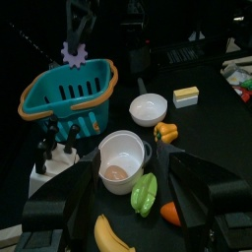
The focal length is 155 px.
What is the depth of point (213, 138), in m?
0.416
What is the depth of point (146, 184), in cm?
32.5
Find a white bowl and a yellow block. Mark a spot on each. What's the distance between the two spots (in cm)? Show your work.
White bowl: at (149, 109), depth ≈ 51.4 cm
Yellow block: at (184, 96), depth ≈ 49.6 cm
Offset across the image ≈ 11.6 cm
Depth offset = 51.4 - 49.6 = 1.8 cm
Distance = √(offset across the image² + depth offset²) = √(11.6² + 1.8²) = 11.7 cm
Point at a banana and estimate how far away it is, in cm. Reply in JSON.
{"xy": [108, 235], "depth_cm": 28.9}
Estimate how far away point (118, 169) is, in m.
0.357
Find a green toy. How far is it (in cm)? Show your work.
Position in the image: (143, 192)
Edge pixels: (132, 188), (155, 198)
Apparent size = √((155 - 132)² + (198 - 188)²) = 25 px
True size ≈ 4.8 cm
Distance = focal length · true size / apparent size = 155 · 4.8 / 25 = 29.8 cm
